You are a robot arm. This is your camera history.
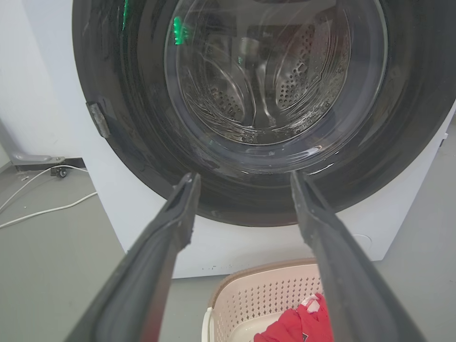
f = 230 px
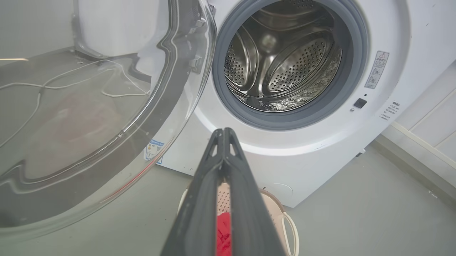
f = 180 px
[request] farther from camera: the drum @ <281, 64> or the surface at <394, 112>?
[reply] the drum @ <281, 64>
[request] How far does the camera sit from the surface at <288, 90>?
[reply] 784 millimetres
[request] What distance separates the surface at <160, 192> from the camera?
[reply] 595 millimetres
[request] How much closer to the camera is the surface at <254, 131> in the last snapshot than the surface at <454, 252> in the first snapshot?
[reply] 80 millimetres
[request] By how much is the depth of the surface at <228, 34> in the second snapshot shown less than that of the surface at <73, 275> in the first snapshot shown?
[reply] 283 millimetres
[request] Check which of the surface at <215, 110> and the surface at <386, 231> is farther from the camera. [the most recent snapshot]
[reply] the surface at <386, 231>
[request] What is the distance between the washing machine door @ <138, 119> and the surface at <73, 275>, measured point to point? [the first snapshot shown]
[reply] 567 millimetres
